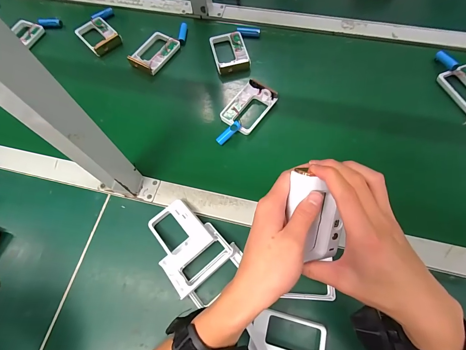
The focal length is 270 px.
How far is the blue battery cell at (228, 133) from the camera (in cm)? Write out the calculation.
Edge pixels: (218, 143), (240, 122)
Physical span ≈ 5.4 cm
Apparent span = √((240 - 218)² + (143 - 122)²) = 30 px
Distance from the camera = focal length · physical span / apparent span = 270 · 5.4 / 30 = 48.6 cm
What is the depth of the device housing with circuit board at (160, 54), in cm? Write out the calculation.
Edge pixels: (138, 68), (171, 37)
Physical span ≈ 9.5 cm
Apparent span = √((171 - 138)² + (68 - 37)²) = 45 px
Distance from the camera = focal length · physical span / apparent span = 270 · 9.5 / 45 = 57.0 cm
